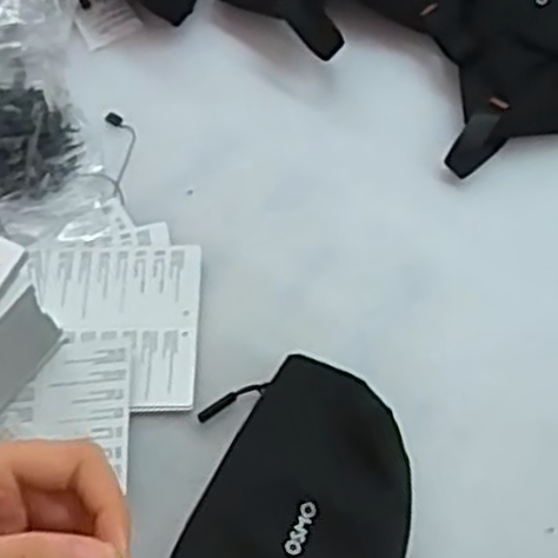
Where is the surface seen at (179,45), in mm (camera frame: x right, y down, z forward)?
(-67, -158, 607)

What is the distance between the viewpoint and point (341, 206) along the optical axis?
21.67 inches

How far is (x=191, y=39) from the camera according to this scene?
0.607 m

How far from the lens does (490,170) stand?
0.556 meters

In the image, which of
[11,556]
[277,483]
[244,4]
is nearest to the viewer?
[11,556]

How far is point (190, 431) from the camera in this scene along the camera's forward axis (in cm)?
48.1

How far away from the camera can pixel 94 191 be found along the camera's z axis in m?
0.547

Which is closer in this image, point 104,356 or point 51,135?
point 104,356

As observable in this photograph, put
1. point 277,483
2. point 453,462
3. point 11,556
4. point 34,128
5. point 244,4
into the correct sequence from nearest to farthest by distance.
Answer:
point 11,556
point 277,483
point 453,462
point 34,128
point 244,4

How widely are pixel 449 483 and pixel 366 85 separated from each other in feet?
0.865

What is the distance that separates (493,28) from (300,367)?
26.1 cm

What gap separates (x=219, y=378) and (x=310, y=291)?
0.078m

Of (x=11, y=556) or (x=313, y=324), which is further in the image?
(x=313, y=324)

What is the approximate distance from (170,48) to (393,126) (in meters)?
0.162

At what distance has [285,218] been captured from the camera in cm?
54.8

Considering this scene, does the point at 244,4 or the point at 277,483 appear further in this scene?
the point at 244,4

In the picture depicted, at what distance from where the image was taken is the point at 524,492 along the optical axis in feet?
1.515

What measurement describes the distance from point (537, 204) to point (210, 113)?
21.5cm

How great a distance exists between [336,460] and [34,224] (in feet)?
0.777

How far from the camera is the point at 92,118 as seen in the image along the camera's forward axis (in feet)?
1.884

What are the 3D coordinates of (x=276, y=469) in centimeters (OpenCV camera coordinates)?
(-0.1, 9.1, 42.4)

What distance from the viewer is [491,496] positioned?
1.516ft

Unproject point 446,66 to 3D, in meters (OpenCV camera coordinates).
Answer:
(0.112, -0.141, 0.590)
